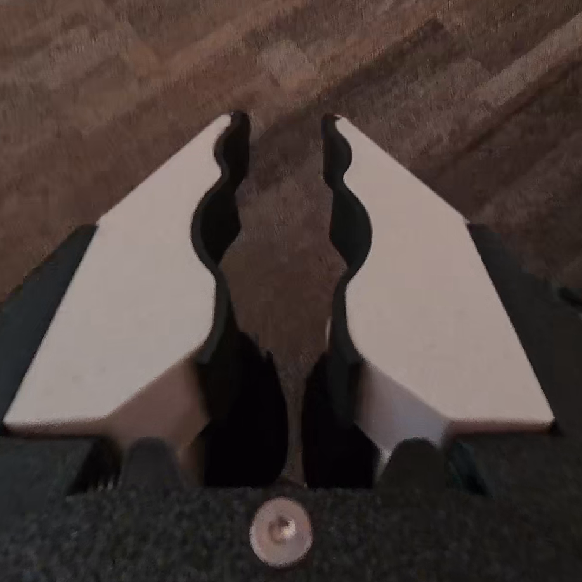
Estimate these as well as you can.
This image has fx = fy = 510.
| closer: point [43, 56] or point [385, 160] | point [385, 160] |
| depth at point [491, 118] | 4.3 ft |
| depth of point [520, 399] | 0.2 ft |
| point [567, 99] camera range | 4.4 ft |
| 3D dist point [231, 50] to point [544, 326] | 4.6 ft |
